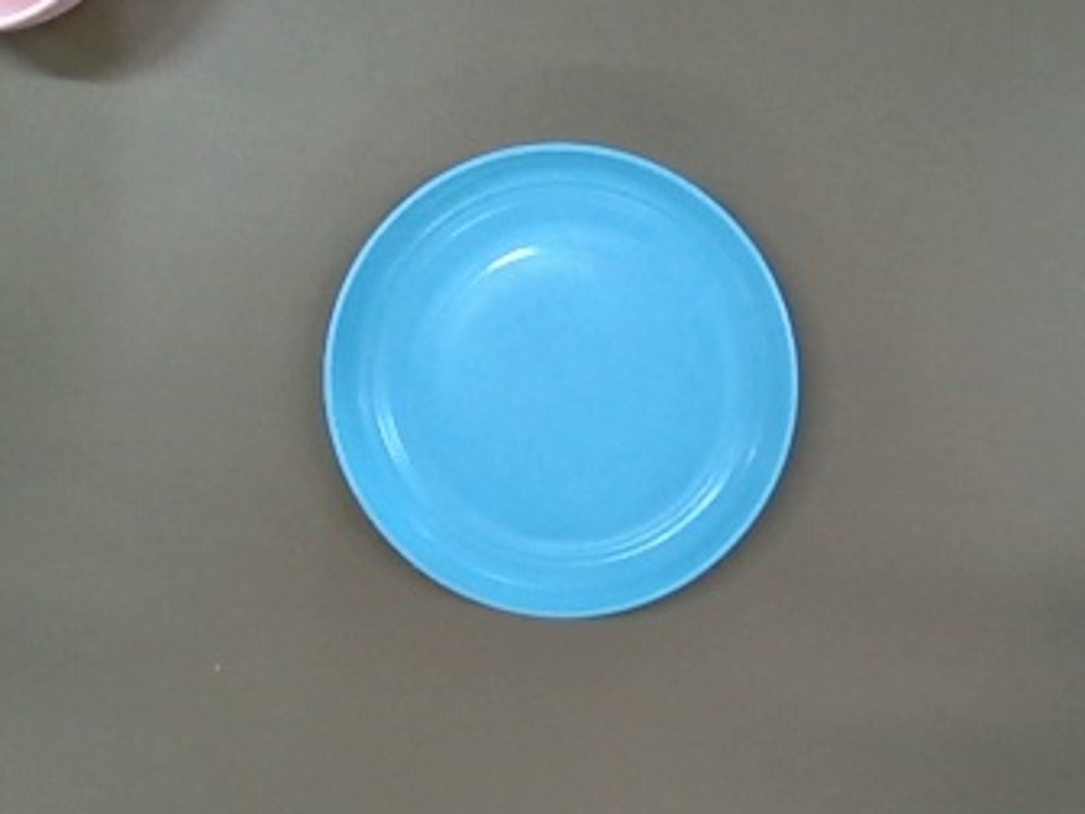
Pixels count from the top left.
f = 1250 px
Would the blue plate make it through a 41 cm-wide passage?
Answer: Yes.
